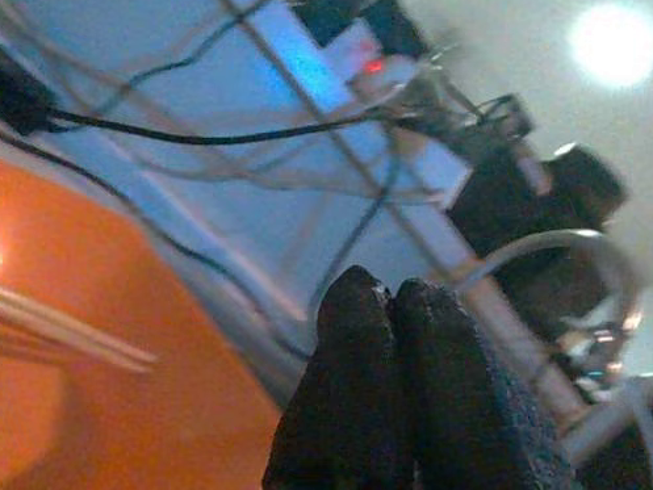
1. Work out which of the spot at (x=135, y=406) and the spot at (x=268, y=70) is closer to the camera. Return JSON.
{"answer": "spot at (x=135, y=406)"}
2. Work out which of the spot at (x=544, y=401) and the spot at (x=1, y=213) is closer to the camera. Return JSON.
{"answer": "spot at (x=1, y=213)"}
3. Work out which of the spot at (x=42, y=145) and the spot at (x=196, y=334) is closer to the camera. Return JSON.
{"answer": "spot at (x=196, y=334)"}
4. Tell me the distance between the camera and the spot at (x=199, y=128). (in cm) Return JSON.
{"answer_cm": 48.9}
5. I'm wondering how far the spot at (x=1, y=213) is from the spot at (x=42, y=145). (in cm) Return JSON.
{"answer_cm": 24.4}
